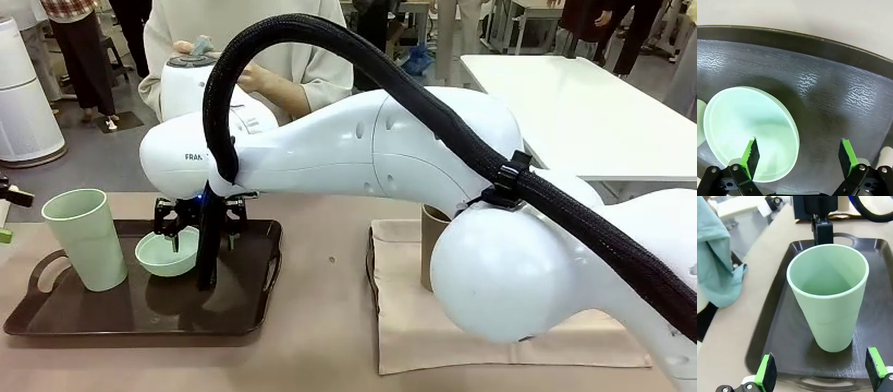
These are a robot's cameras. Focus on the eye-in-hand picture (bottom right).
### Depth ordering question: the surface at (821, 285) in front of the teal cloth near (713, 262) relative to the camera?
Yes

### Between the teal cloth near (713, 262) and the surface at (865, 301), what's the distance? (in inches) No need to be exact.
Roughly 14 inches

### Please identify which of the surface at (865, 301) and the surface at (739, 248) is nearest the camera.
The surface at (865, 301)

### Range to the surface at (753, 274)? (in inches) No need to be exact.
Roughly 19 inches

### From the camera, how far is the surface at (779, 291)? (in inches) No need to be exact.
Roughly 15 inches

### What's farther from the viewpoint: the surface at (735, 239) or the surface at (853, 316)?
The surface at (735, 239)

